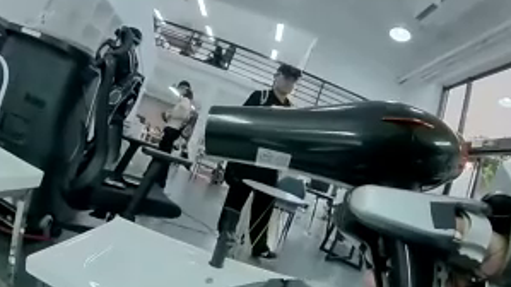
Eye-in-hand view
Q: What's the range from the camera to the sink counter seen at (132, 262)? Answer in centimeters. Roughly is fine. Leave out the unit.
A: 56
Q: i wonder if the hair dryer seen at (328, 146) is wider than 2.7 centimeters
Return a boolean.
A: true
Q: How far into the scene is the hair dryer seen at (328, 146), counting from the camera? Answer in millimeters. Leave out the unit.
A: 193
